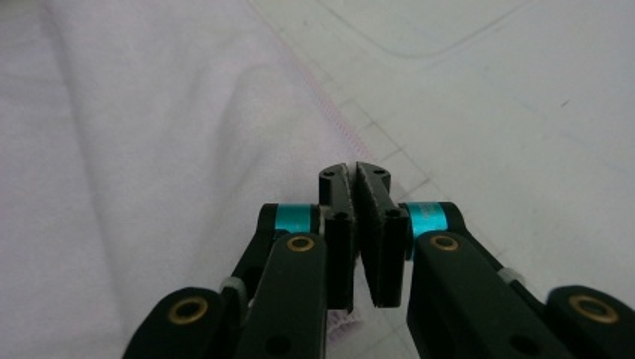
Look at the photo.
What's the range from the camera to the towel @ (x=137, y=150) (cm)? About 17.4cm
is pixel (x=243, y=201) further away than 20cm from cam No
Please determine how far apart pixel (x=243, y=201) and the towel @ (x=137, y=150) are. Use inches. About 3.3in
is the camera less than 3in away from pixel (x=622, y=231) No
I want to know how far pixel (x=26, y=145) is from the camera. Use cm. About 19.3cm
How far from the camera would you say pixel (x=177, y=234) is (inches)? About 5.7in
